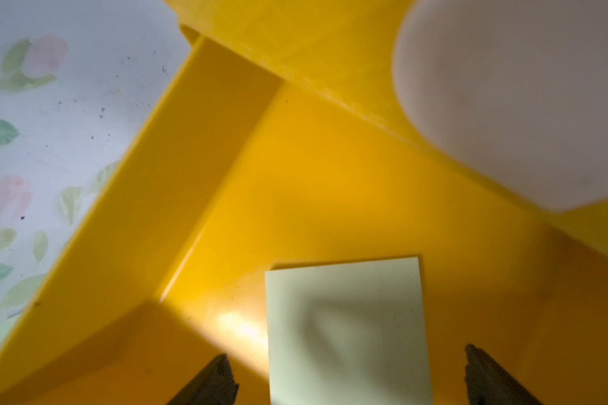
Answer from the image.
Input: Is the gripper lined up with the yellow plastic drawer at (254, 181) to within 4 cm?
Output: no
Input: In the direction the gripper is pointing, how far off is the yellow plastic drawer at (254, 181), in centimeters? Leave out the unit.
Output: 7.0
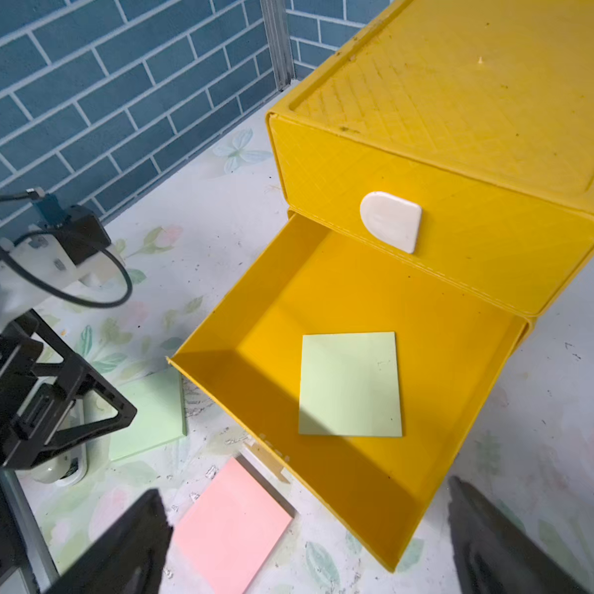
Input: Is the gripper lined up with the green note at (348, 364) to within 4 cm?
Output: no
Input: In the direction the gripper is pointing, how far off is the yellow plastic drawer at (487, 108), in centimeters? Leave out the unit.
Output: 14.7
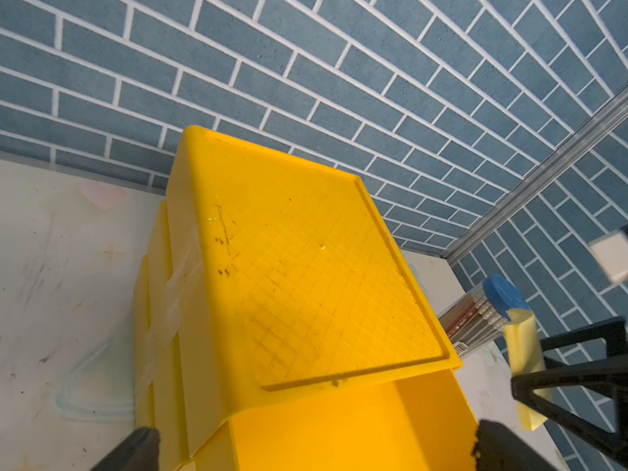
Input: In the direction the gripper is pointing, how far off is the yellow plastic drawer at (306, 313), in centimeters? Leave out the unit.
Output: 10.1
